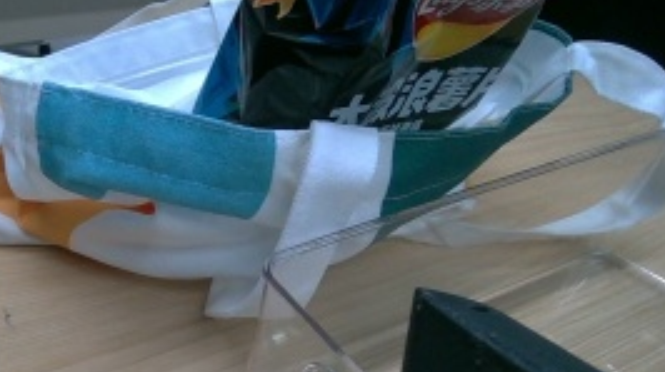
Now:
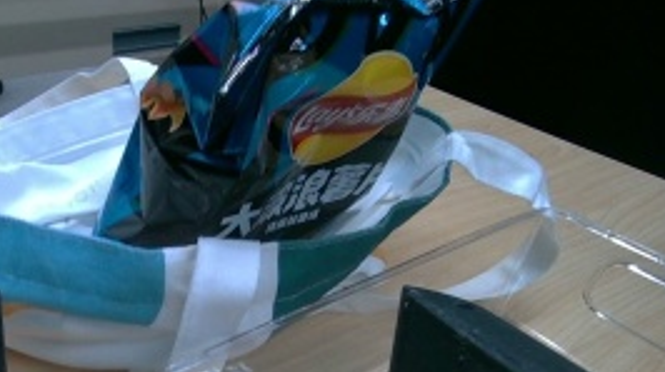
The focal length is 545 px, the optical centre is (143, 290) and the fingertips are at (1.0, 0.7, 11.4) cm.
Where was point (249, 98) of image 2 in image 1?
out of view
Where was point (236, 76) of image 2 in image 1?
out of view
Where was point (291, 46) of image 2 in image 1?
out of view
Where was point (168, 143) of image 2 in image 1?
[276, 31]
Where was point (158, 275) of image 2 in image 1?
[268, 159]
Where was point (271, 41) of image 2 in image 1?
out of view
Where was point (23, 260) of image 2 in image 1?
[124, 142]
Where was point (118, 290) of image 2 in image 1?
[223, 176]
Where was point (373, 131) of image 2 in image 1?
[500, 22]
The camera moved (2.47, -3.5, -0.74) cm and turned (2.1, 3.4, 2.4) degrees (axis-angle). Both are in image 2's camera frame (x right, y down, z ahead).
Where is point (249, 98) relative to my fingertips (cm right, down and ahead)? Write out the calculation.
In image 1: out of view, so can't triangulate
Depth by eye ~ 18.5 cm
Right of the camera = (x - centre x) * depth / focal length = (249 - 143) * 18.5 / 545 = 3.6 cm
Down from the camera = (y - centre y) * depth / focal length = (98 - 290) * 18.5 / 545 = -6.5 cm
From the fingertips = (right, down, depth) - fingertips = (3.6, -6.5, 18.5) - (1.0, 0.7, 11.4) = (2.6, -7.2, 7.1) cm
Between the fingers? no
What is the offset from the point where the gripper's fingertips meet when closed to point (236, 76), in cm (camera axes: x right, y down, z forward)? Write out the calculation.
In image 1: out of view, so can't triangulate
Depth by eye ~ 18.1 cm
Right of the camera = (x - centre x) * depth / focal length = (236 - 143) * 18.1 / 545 = 3.1 cm
Down from the camera = (y - centre y) * depth / focal length = (76 - 290) * 18.1 / 545 = -7.1 cm
From the fingertips = (right, down, depth) - fingertips = (3.1, -7.1, 18.1) - (1.0, 0.7, 11.4) = (2.1, -7.8, 6.7) cm
Between the fingers? no
